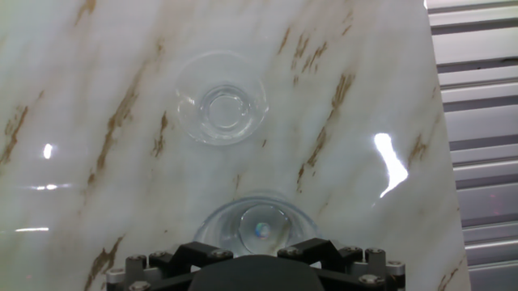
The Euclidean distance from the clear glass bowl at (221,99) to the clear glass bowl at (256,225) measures 12.6 cm.
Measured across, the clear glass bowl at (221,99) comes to 8.7 cm.
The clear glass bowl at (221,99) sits 35.9 cm from the camera.
